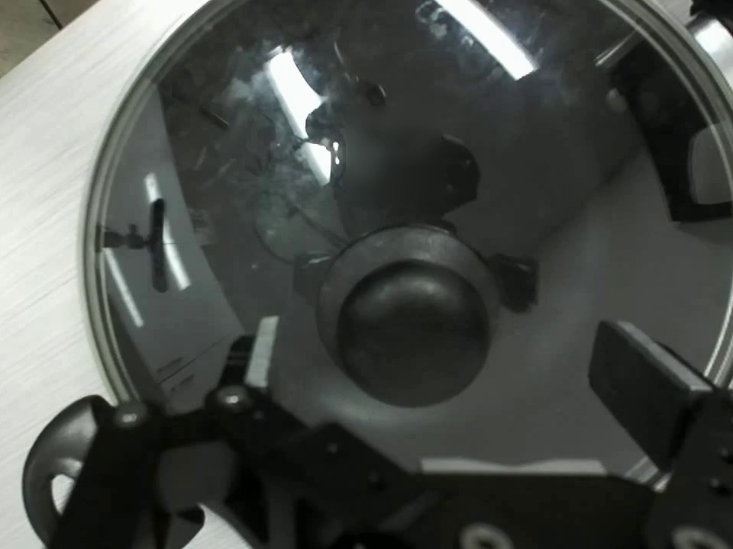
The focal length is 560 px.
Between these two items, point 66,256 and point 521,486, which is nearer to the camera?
point 521,486

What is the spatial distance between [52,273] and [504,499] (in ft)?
1.027

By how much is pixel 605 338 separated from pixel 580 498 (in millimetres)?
75

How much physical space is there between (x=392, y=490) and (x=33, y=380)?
33.4 centimetres

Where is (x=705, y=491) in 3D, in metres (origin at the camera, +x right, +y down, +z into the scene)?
(0.050, 0.032, 0.086)

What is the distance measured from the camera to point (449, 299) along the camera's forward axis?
0.178 metres

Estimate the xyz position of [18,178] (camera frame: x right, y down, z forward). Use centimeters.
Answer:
(-19.7, -5.5, 30.6)

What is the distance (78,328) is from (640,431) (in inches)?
12.17

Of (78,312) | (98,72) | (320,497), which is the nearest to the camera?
(320,497)

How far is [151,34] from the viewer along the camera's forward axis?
11.31 inches

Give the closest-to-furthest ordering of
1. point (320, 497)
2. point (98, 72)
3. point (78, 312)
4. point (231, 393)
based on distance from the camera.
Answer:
point (320, 497) → point (231, 393) → point (98, 72) → point (78, 312)

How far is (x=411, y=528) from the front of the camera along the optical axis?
75mm

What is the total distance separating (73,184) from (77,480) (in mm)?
265

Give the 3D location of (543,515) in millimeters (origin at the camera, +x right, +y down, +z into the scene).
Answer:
(27, 37, 88)

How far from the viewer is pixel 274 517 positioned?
0.098 meters

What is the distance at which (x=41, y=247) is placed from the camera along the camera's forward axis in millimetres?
317

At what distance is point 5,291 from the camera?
32.3 centimetres

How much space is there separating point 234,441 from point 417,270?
9.1 centimetres

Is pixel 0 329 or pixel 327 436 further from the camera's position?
pixel 0 329

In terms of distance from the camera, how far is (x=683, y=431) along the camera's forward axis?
0.418 ft

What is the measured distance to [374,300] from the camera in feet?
0.587

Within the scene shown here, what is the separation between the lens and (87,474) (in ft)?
0.291
